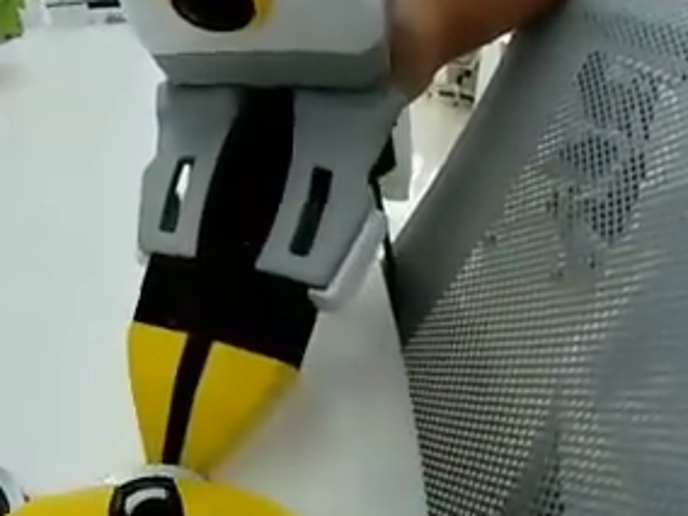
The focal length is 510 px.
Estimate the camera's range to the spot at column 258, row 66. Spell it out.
fourteen centimetres
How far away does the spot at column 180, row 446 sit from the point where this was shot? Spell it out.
thirteen centimetres
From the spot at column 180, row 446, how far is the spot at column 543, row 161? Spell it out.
twenty centimetres
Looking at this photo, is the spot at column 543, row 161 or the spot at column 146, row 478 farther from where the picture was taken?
the spot at column 543, row 161
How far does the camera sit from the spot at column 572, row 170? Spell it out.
twenty-one centimetres
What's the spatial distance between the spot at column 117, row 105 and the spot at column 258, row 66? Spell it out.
forty-seven centimetres
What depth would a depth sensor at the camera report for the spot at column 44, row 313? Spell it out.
twenty centimetres
